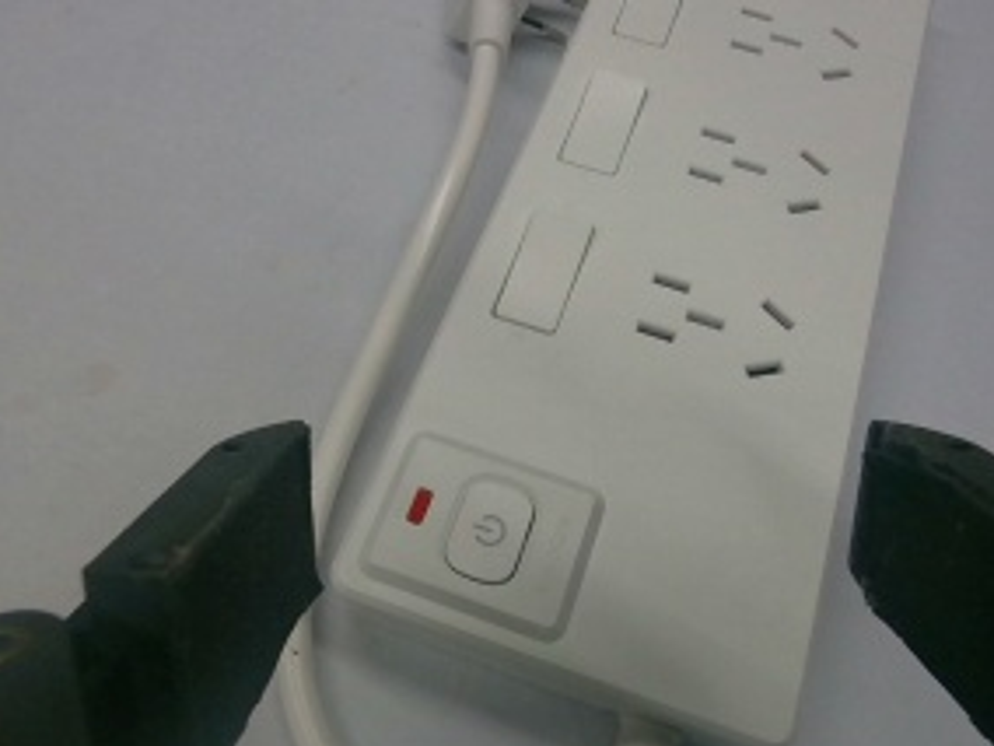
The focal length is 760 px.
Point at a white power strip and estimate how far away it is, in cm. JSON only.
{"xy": [589, 520], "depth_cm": 14.0}
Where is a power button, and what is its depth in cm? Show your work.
Location: (495, 513)
Endpoints: (472, 580), (507, 484)
Apparent span = √((507 − 472)² + (580 − 484)²) = 102 px
Physical span ≈ 1.8 cm
Depth = focal length × physical span ÷ apparent span = 760 × 1.8 ÷ 102 = 13.4 cm
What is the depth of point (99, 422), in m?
0.171
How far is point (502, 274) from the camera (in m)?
0.161
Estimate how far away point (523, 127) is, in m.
0.210
